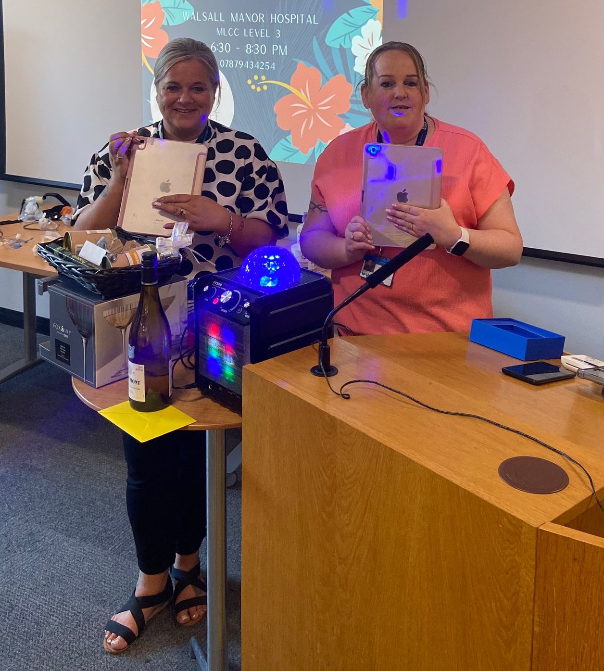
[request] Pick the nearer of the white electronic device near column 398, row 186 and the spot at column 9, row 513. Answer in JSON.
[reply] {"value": "white electronic device near column 398, row 186"}
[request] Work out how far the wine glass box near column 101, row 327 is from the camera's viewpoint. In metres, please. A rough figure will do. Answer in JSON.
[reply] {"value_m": 2.2}
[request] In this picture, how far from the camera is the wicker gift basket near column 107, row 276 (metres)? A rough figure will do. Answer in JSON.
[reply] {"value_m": 2.2}
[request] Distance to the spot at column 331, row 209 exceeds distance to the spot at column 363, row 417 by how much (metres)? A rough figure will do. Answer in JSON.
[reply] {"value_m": 0.7}
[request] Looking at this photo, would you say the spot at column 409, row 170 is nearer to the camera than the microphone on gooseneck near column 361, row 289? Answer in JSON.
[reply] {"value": false}
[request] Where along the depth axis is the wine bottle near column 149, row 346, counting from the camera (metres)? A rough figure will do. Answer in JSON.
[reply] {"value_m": 2.2}
